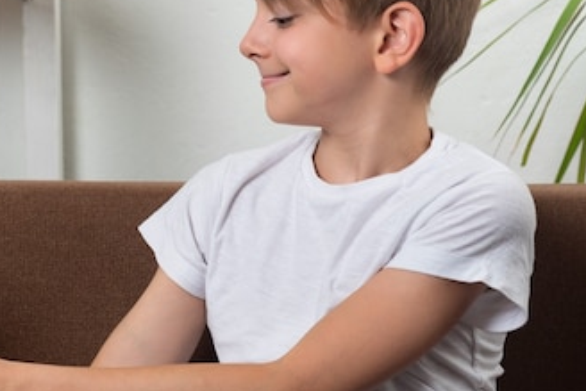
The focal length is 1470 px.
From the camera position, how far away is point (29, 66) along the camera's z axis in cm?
226

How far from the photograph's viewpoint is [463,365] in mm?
1180

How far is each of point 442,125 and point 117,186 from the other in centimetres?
103

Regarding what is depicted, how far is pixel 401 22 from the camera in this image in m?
1.20

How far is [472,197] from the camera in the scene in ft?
3.74

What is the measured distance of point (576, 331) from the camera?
4.26 ft

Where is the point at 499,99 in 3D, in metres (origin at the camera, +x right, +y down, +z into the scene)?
(0.32, -0.15, 2.28)

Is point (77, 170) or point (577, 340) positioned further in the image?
point (77, 170)

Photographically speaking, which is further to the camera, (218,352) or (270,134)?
(270,134)

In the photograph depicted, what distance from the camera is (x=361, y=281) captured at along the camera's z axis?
1167 millimetres

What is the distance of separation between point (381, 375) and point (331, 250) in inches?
5.1

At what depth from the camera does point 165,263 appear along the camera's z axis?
1278mm

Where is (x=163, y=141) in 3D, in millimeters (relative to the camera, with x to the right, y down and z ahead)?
(-205, -85, 2327)

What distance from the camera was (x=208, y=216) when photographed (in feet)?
4.19

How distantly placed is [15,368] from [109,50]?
1.30m

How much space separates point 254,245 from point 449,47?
23 cm

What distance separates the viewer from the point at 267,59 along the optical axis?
1.21 meters

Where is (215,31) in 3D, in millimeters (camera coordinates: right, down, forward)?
(-122, -257, 2298)

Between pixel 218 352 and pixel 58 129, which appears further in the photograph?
pixel 58 129

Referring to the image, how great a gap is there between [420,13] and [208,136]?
1.14 metres

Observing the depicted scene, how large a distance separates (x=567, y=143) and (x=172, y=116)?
62 centimetres
